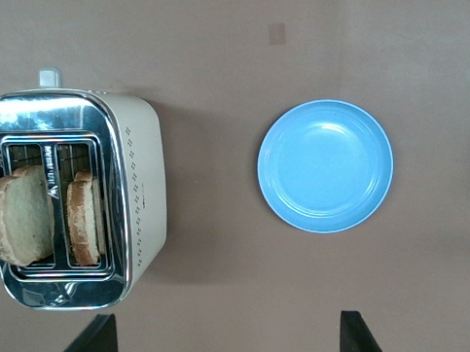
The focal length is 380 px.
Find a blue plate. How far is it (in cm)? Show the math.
Position in the image: (326, 154)
Edge pixels: (258, 166), (392, 166)
Span in pixels = 392 - 258 = 134 px
Actual span ≈ 20.0 cm
Depth = focal length · actual span / span in pixels = 380 · 20.0 / 134 = 56.7 cm
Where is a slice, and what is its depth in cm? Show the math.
Position in the image: (19, 207)
Edge pixels: (18, 170), (20, 266)
Span in pixels = √((20 - 18)² + (266 - 170)²) = 96 px
Actual span ≈ 10.2 cm
Depth = focal length · actual span / span in pixels = 380 · 10.2 / 96 = 40.4 cm
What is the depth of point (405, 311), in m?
0.618
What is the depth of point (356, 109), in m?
0.542
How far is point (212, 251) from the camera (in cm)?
60.6
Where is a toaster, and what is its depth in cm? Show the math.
Position in the image: (67, 130)
Edge pixels: (65, 89), (86, 308)
Span in pixels = √((86 - 65)² + (308 - 89)²) = 220 px
Actual span ≈ 24.9 cm
Depth = focal length · actual span / span in pixels = 380 · 24.9 / 220 = 43.0 cm
